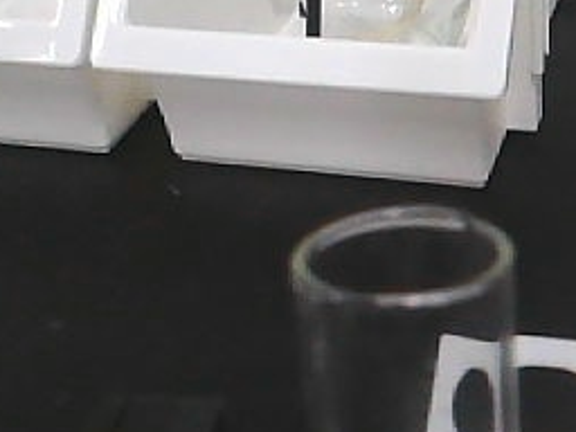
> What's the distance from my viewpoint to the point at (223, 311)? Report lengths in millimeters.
About 375 millimeters.
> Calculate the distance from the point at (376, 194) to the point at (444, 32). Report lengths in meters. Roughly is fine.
Somewhere around 0.09 meters.
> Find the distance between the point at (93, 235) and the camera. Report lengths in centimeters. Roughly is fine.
Around 42 centimeters.
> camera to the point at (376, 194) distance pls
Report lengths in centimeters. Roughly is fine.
Somewhere near 42 centimeters.
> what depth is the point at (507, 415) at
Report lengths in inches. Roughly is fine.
I'd estimate 4 inches.
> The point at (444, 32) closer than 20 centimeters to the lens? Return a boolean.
false
